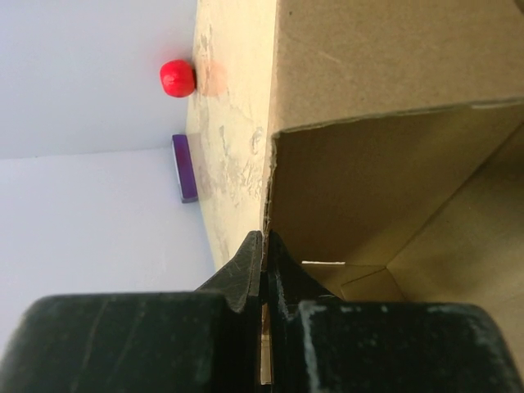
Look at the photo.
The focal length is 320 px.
is the red ball thinner than 10 cm across
Write 1 for yes and 0 for no.
1
Camera-wise, the red ball or the small purple box, which is closer? Tell me briefly.
The red ball is the nearer one.
